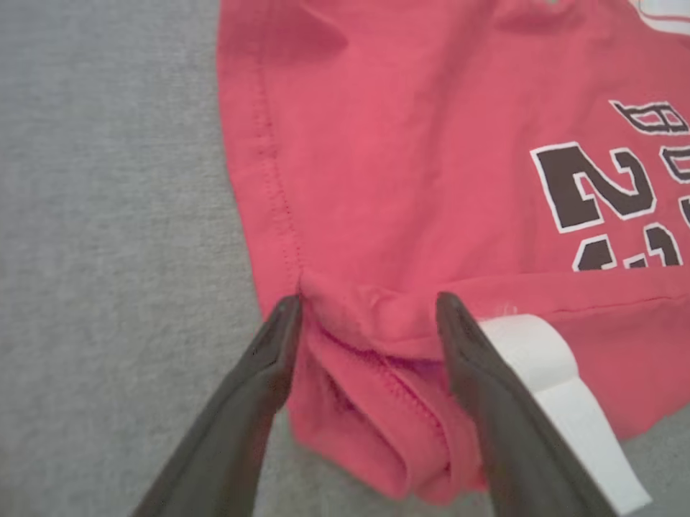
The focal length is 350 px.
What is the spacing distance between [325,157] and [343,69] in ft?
0.143

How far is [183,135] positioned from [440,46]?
11.8 centimetres

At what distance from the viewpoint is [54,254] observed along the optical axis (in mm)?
113

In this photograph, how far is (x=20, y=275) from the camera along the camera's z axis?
10.9cm

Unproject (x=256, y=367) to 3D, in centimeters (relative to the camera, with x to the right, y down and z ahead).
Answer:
(-2.0, 2.4, 7.9)

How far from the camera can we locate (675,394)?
0.464 ft

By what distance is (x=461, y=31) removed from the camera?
17.1 centimetres

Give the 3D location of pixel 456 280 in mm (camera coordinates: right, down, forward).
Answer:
(44, 9, 135)

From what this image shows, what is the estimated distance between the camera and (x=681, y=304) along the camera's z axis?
14.2 cm

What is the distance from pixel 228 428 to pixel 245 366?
0.052 feet

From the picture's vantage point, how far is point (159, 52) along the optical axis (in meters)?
0.143

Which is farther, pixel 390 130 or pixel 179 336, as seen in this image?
pixel 390 130

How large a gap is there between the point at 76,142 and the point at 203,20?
0.074 meters

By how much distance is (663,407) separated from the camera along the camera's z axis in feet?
0.455

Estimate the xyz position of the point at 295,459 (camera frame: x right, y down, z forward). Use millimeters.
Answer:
(-16, 66, 112)

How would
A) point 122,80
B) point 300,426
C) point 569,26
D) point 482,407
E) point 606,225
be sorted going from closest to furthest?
1. point 482,407
2. point 300,426
3. point 122,80
4. point 606,225
5. point 569,26

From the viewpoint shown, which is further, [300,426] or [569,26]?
[569,26]

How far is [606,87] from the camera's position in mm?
200

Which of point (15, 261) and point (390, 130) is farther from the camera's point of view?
point (390, 130)

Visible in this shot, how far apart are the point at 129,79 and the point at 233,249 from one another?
0.078m

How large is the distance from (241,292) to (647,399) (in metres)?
0.173

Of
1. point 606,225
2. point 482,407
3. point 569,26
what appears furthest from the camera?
point 569,26

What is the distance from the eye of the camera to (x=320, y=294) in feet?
0.347
